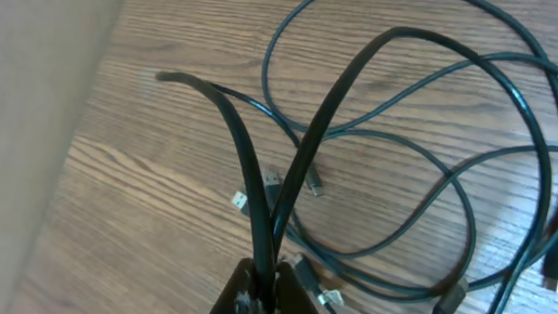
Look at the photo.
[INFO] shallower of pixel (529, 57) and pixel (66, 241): pixel (529, 57)
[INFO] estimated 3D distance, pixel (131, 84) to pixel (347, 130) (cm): 24.6
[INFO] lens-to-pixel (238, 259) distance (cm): 28.8
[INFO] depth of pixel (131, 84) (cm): 37.9
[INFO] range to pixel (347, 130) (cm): 26.9
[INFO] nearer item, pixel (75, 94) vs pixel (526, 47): pixel (526, 47)
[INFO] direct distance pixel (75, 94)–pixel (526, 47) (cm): 44.5
